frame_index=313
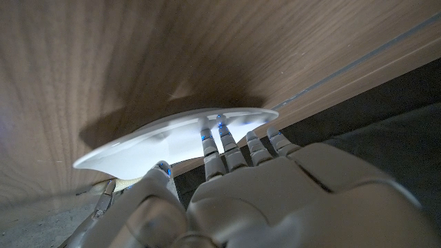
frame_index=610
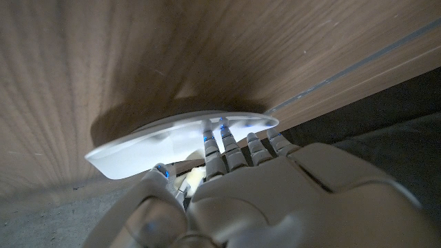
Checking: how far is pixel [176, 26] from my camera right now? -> 7.1 cm
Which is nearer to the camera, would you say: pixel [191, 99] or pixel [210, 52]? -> pixel [210, 52]
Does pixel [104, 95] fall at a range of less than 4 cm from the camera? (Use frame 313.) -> no
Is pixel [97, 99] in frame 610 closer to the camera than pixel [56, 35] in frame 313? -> no
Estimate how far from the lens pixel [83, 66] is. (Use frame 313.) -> 7.8 cm
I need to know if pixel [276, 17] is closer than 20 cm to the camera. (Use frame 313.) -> yes
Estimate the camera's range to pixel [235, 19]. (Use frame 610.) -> 7.6 cm
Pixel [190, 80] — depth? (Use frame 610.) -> 11.2 cm
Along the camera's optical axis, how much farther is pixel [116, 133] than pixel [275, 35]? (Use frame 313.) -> 6.2 cm
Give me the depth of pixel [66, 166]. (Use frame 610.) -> 21.6 cm
